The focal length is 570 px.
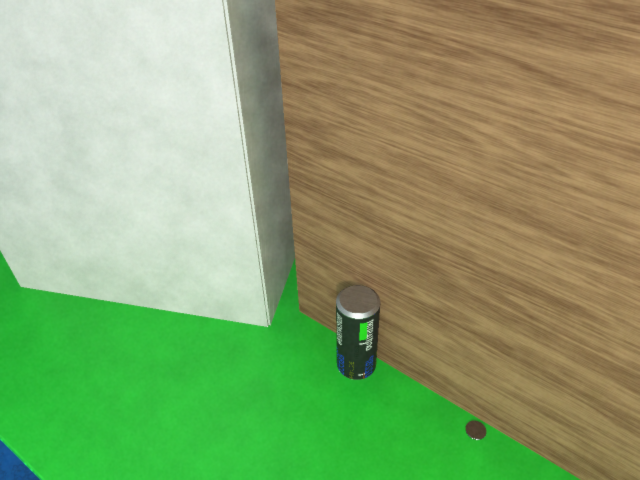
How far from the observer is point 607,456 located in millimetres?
601

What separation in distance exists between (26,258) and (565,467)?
2.544 ft

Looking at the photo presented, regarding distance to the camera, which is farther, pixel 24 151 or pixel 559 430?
pixel 24 151

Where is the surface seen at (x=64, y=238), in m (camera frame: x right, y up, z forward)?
(-0.354, 0.002, 0.792)

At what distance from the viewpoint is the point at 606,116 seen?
40.5cm

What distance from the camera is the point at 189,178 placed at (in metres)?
0.665

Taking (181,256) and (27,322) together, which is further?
(27,322)

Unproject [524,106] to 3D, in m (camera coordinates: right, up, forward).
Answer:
(0.158, 0.103, 0.440)

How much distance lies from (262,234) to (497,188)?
0.324 m

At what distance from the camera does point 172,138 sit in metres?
0.630

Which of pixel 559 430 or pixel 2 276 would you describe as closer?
pixel 559 430

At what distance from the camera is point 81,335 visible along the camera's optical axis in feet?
2.700

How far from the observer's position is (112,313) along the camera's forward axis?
0.852m

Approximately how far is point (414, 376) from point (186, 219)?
35.7 cm

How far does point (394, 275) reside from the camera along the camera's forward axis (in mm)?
657

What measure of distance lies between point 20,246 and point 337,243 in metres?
0.474

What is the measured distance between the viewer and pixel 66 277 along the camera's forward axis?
0.853 metres
